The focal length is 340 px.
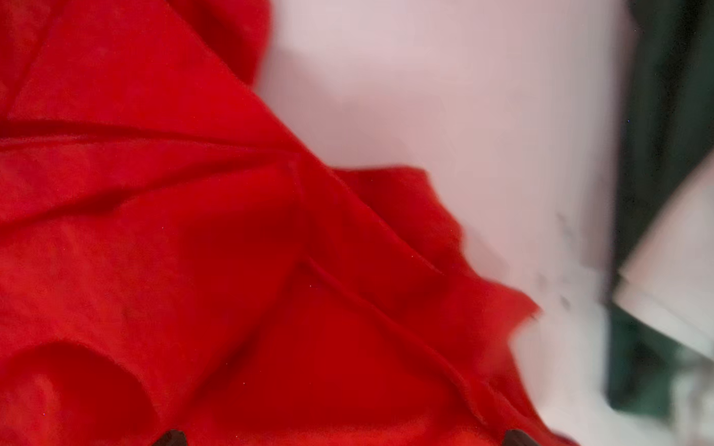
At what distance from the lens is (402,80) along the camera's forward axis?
14.8cm

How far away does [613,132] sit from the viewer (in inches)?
6.44

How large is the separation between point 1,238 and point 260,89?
9.6 centimetres

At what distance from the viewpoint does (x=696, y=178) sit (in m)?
0.124

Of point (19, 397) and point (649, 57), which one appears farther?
point (649, 57)

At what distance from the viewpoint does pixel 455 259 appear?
0.461ft

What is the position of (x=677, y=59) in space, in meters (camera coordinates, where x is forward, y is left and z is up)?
(0.142, -0.121, 0.057)

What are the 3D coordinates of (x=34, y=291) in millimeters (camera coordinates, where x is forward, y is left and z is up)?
(105, 104, -21)

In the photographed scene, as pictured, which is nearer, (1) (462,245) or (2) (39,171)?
(2) (39,171)

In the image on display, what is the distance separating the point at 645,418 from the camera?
15.4cm

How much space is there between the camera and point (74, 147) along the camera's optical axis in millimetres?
109

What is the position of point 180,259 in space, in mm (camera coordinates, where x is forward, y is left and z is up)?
(118, 63, -12)

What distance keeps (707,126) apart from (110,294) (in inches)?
8.34

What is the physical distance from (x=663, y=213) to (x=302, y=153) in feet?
0.429

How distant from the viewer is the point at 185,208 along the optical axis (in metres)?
0.119

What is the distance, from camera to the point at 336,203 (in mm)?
132

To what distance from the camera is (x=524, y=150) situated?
155 millimetres

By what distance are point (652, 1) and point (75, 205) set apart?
227mm

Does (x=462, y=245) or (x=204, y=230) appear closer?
(x=204, y=230)

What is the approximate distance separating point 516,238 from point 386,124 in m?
0.072

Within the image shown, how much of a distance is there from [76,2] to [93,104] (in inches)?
1.20
